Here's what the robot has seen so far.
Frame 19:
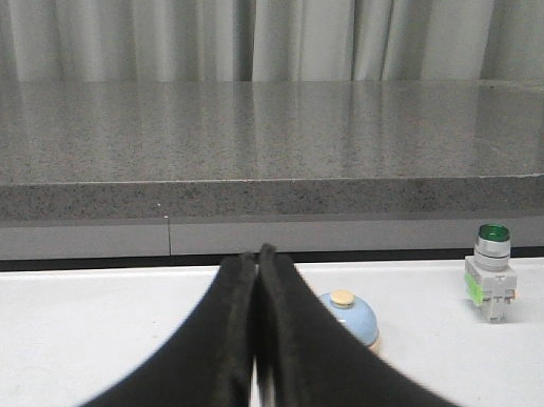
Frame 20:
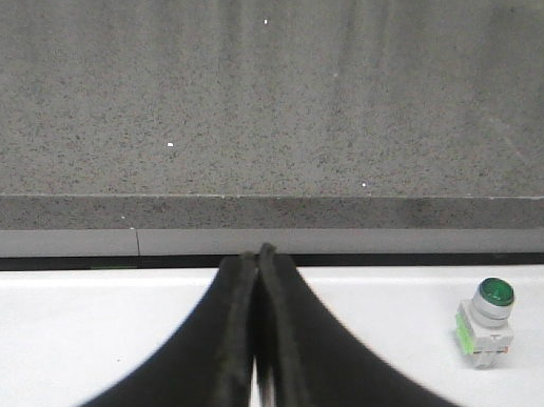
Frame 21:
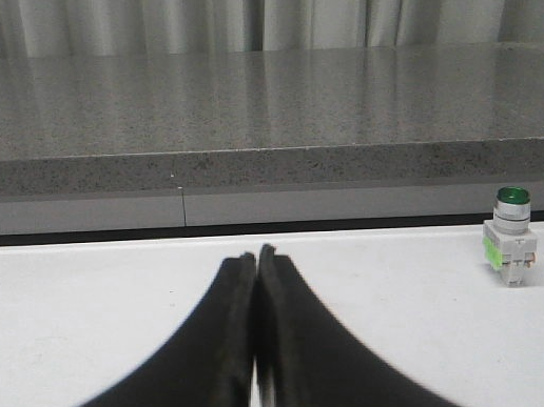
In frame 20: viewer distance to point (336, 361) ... 7.6 cm.
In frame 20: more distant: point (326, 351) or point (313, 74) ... Point (313, 74).
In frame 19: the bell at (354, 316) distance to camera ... 41.9 cm.
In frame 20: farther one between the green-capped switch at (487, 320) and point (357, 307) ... Point (357, 307).
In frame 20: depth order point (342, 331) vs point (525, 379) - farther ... Point (525, 379).
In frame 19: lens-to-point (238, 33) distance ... 105.3 cm.
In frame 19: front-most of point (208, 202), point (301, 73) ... Point (208, 202).
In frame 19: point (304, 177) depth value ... 52.2 cm.
